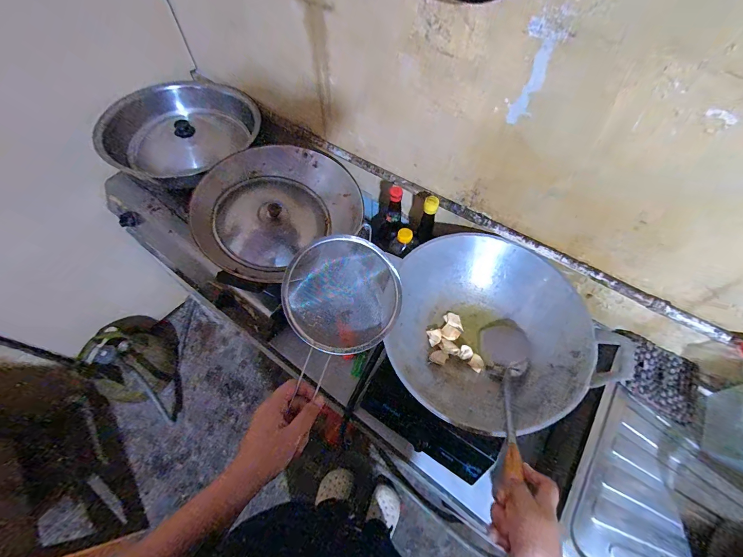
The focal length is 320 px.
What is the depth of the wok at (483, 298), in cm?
63.7
